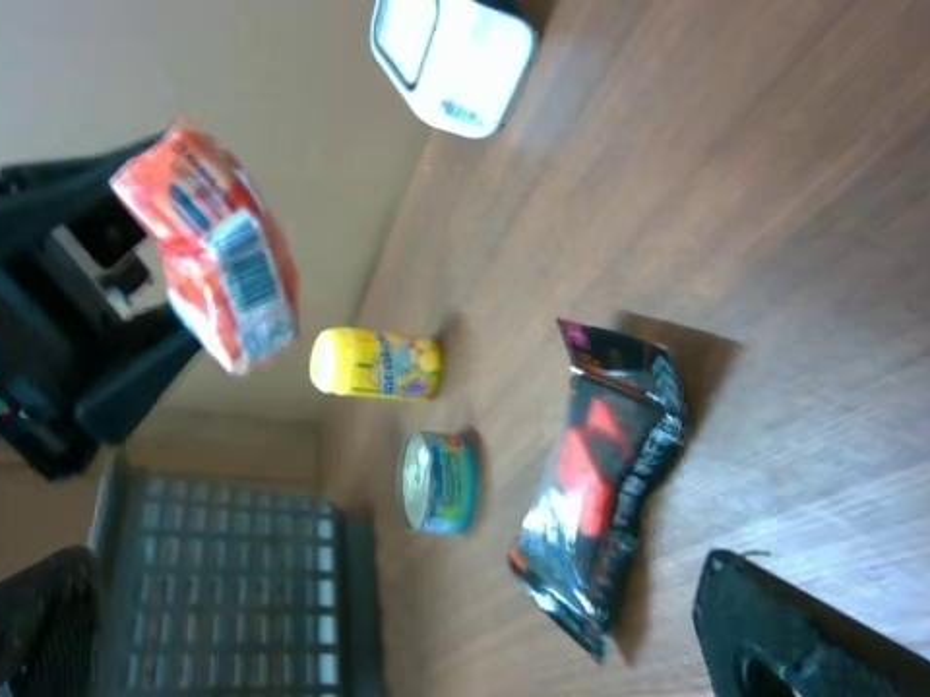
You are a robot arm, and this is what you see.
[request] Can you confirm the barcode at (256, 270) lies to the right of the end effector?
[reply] No.
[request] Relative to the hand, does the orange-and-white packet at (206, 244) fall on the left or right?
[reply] Left.
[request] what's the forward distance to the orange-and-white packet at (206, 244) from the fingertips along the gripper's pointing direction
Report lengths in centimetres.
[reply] Approximately 9.2 cm.
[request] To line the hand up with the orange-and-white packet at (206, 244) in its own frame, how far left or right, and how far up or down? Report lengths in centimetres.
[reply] Left 5.2 cm; up 2.6 cm.
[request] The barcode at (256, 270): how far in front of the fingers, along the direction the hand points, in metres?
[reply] Approximately 0.097 m.
